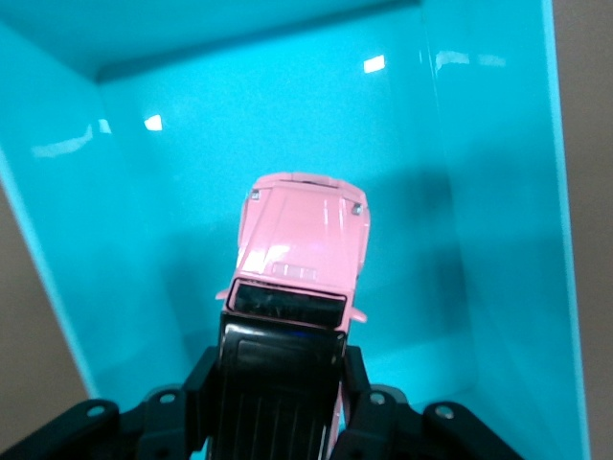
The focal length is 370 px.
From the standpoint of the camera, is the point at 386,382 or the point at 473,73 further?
the point at 386,382

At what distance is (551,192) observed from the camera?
0.521ft

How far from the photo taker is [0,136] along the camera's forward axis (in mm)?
133

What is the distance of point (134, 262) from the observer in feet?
0.68

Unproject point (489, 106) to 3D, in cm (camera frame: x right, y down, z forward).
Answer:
(9.0, -6.2, 18.3)

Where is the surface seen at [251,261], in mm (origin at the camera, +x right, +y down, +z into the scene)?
(-23, 12, 148)

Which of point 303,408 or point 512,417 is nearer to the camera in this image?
point 303,408

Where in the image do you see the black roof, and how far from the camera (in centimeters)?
(279, 403), 13.5 centimeters

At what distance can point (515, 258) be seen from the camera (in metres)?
0.19

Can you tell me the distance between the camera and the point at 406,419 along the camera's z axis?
112 mm

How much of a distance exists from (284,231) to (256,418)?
7.2 centimetres

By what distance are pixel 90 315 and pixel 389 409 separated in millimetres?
135

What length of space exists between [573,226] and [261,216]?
214 mm

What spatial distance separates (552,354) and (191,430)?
0.575 feet

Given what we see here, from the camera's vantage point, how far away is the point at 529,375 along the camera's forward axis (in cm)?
20.9

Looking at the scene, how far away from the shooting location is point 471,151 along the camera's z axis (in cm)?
20.5

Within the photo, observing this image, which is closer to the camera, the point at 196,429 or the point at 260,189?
the point at 196,429

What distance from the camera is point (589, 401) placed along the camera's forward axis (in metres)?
0.27
